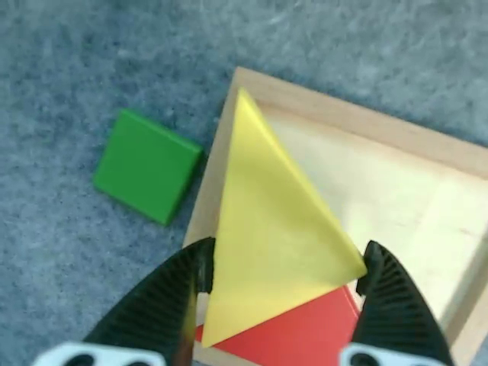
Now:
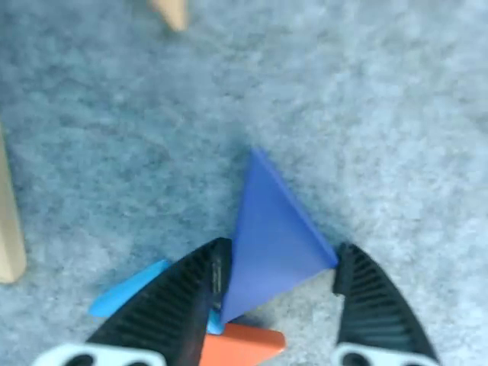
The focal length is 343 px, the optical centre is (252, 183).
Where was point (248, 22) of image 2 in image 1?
out of view
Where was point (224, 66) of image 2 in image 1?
out of view
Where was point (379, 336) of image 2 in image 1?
on the gripper
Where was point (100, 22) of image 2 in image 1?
out of view
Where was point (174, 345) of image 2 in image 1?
on the gripper
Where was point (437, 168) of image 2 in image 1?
out of view
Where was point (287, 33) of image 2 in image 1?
out of view
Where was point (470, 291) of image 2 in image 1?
out of view
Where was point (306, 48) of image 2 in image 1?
out of view
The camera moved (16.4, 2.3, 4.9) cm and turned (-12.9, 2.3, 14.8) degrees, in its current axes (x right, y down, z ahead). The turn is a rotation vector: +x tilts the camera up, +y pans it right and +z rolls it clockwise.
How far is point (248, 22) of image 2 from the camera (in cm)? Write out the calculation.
In image 1: out of view, so can't triangulate
Estimated depth ≈ 8.9 cm
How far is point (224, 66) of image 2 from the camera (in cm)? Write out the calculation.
In image 1: out of view, so can't triangulate
Estimated depth ≈ 9.4 cm
